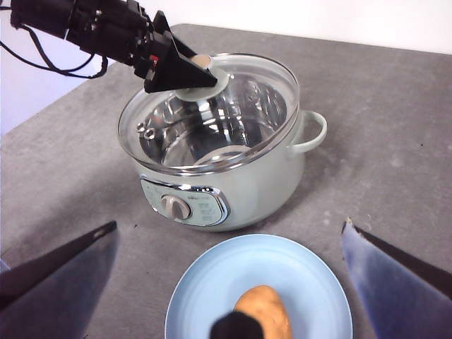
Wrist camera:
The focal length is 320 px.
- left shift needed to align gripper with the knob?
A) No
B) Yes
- B)
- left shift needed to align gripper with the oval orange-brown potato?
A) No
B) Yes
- A)
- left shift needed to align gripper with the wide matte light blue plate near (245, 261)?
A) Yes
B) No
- B)
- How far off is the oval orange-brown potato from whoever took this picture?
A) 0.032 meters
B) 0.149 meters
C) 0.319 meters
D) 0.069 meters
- C)
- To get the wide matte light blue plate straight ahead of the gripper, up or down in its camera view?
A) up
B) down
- B)
